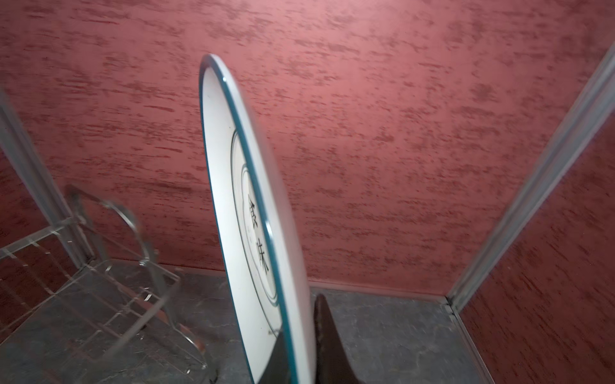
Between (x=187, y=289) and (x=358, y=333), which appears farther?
(x=187, y=289)

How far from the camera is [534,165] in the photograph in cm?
47.7

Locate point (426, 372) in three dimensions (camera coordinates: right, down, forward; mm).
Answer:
(295, 419, 521)

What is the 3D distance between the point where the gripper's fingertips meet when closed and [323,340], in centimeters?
2.8

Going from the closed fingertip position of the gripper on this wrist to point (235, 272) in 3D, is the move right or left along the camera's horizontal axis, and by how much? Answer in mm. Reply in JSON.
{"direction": "left", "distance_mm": 62}

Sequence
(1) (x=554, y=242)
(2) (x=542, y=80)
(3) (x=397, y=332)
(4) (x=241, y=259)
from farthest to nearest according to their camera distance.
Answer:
(3) (x=397, y=332), (1) (x=554, y=242), (2) (x=542, y=80), (4) (x=241, y=259)

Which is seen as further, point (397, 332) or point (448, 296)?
point (448, 296)

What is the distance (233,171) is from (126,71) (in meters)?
0.429

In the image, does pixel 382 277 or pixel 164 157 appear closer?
pixel 164 157

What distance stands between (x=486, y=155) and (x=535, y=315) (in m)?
0.351

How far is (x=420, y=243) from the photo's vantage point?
1.982ft

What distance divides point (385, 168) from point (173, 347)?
25.05 inches

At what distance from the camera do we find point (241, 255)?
0.195m

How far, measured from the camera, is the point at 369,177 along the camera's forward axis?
0.507 metres

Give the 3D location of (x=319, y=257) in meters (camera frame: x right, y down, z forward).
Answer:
(0.048, 0.198, 0.651)

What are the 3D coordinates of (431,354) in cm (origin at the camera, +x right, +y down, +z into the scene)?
(32.5, 40.1, 55.1)

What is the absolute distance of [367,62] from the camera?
391mm

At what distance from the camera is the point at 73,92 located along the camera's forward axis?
454 mm

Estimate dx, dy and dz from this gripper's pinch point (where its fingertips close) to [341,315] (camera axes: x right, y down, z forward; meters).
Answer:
(0.107, 0.291, 0.519)

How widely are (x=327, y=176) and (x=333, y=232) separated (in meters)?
0.167

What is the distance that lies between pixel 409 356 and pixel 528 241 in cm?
38.2

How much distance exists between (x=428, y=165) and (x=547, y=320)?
39.1 centimetres

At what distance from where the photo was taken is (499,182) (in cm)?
50.0

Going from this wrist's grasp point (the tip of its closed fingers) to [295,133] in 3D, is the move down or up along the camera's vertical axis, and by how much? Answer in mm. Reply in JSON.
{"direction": "up", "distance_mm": 157}

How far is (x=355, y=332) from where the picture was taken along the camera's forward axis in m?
0.578

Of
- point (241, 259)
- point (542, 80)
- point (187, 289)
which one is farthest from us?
point (187, 289)

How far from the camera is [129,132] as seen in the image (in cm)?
48.8
